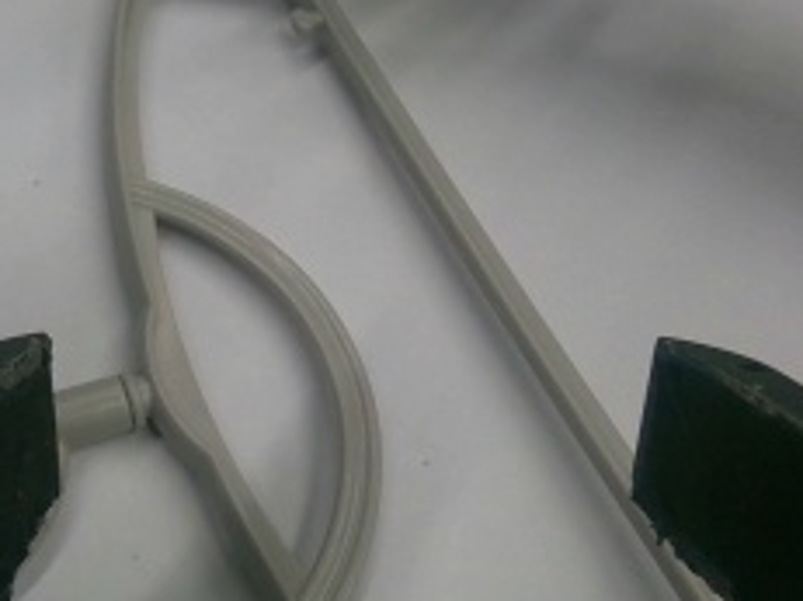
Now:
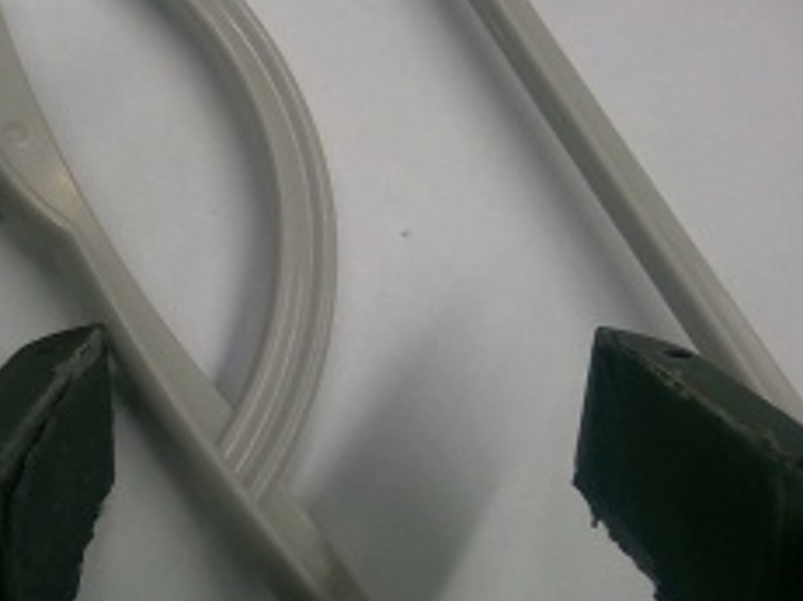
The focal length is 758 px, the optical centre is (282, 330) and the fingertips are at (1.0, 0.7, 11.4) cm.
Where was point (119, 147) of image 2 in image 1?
[238, 394]
